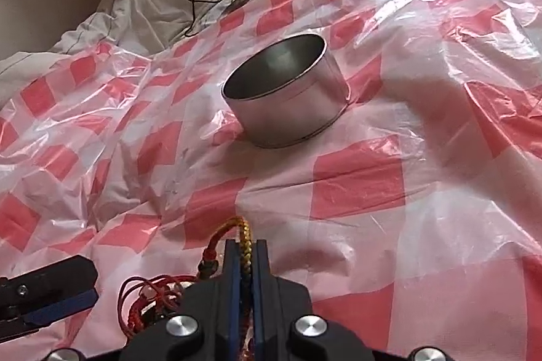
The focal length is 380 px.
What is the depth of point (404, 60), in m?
0.252
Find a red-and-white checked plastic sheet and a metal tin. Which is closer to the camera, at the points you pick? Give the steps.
Red-and-white checked plastic sheet: pixel (519, 198), depth ~ 13.2 cm
Metal tin: pixel (290, 90), depth ~ 26.8 cm
Depths: 13.2 < 26.8
Closer to the camera: red-and-white checked plastic sheet
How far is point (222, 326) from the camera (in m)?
0.083
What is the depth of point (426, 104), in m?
0.214
